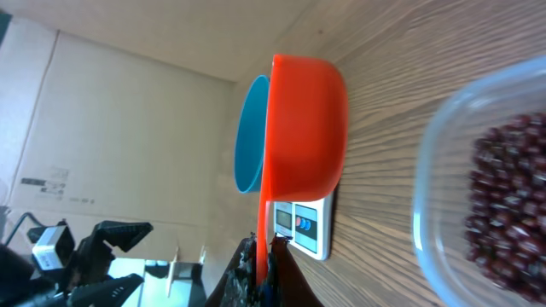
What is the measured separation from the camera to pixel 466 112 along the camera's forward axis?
14.3cm

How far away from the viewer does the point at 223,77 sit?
1.076 m

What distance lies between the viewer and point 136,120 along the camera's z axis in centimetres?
102.7

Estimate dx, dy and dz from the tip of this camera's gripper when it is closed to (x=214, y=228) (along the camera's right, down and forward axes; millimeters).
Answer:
(-207, 249, 930)

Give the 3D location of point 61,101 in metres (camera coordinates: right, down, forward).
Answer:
(-0.715, -0.176, 0.939)

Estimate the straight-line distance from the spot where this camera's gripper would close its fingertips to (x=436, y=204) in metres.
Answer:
0.107

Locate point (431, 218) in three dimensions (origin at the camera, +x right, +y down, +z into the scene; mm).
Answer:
(87, 36, 149)

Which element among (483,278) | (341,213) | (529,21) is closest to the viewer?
(483,278)

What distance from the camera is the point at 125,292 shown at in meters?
0.364

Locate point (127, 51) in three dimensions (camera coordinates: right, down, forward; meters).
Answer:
(-0.510, -0.360, 0.980)

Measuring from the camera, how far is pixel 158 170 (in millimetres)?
1077

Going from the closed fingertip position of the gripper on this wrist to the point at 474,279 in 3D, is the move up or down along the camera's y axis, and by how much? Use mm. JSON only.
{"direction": "down", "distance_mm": 29}

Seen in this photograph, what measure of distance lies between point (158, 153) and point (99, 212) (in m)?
0.302

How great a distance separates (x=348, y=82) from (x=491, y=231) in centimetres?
26.6

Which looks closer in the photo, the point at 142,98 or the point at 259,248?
the point at 259,248

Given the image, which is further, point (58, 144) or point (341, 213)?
point (58, 144)

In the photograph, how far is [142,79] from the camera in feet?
3.324

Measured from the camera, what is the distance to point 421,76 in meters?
0.259

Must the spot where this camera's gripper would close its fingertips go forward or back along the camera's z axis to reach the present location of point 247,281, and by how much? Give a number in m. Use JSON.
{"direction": "back", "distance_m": 0.031}

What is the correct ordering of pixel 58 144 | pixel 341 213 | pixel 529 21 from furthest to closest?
pixel 58 144 > pixel 341 213 > pixel 529 21

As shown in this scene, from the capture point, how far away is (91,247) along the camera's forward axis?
409 millimetres

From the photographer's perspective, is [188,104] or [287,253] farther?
[188,104]

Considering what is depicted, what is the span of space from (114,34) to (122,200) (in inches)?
23.09

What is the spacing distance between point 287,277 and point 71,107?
1140 mm

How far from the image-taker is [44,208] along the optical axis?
0.959 meters

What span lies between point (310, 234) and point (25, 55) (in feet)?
3.548

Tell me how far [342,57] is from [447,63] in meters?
0.181
